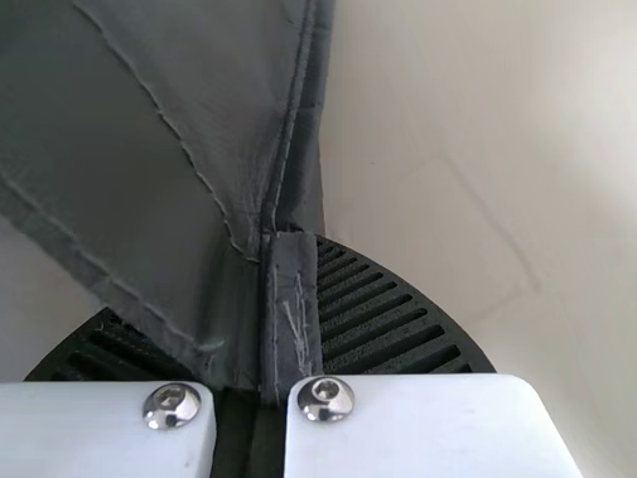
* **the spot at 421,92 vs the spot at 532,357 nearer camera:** The spot at 532,357
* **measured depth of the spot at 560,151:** 0.168 meters
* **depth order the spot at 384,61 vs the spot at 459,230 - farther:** The spot at 384,61
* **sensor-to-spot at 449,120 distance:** 0.193 meters
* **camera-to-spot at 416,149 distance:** 0.195 meters
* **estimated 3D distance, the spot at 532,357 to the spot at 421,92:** 0.112 meters
